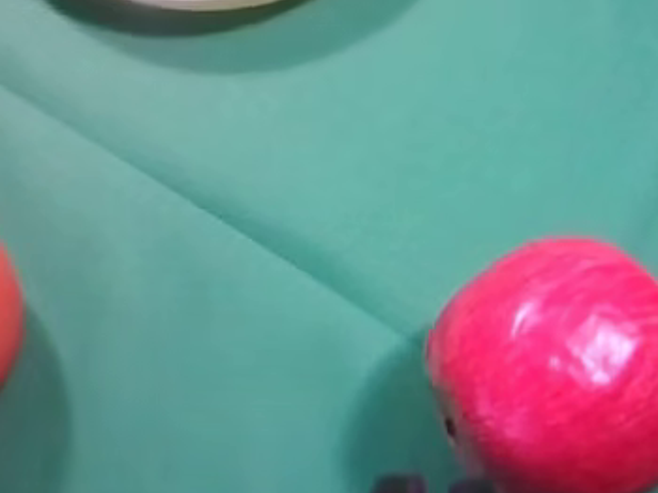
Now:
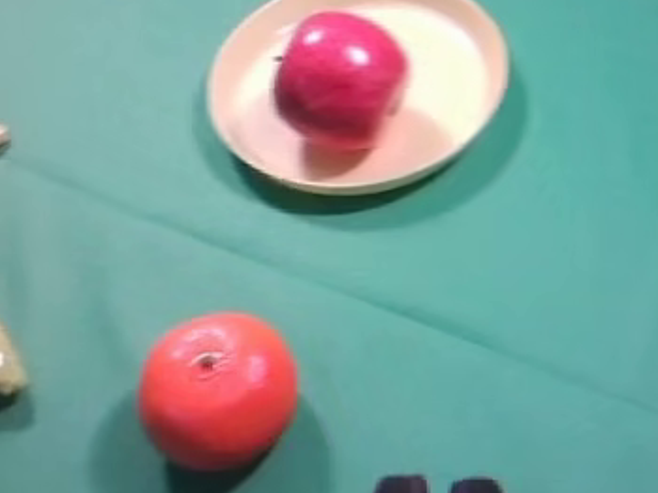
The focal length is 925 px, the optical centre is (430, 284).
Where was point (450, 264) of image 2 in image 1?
[314, 144]
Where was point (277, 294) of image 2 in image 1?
[39, 150]
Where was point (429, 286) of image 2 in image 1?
[274, 177]
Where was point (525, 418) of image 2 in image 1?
[371, 422]
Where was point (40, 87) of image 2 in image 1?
out of view
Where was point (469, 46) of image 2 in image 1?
out of view
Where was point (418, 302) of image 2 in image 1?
[251, 200]
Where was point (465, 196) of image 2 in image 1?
[362, 30]
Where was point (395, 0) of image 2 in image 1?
out of view
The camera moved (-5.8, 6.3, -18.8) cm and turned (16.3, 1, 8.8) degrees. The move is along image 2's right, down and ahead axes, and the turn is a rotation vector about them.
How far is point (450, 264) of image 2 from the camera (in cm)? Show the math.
Same point in image 1: (314, 144)
Lens distortion: small
Corrected for the turn = (314, 144) rotated by (-16.3, -1, -8.8) degrees = (298, 429)
Disparity in y = 429 − 264 = 165 px
Pixels from centre = 429 − 284 = 145 px
Depth = (focal length × move down − pixels from centre × move ahead) / disparity = (925 × 6.3 − 145 × (-18.8)) / 165 = (5827.5 − (-2726)) / 165 = 8553.5 / 165 = 51.8 cm
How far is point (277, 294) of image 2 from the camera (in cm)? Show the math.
Same point in image 1: (39, 150)
Lens distortion: small
Corrected for the turn = (39, 150) rotated by (-16.3, -1, -8.8) degrees = (21, 478)
Disparity in x = 21 − 277 = -256 px
Pixels from centre = 21 − 430 = -409 px
Depth = (focal length × move right − pixels from centre × move ahead) / disparity = (925 × (-5.8) − (-409) × (-18.8)) / (-256) = (-5365 − 7689.2) / (-256) = -13054.2 / (-256) = 51.0 cm
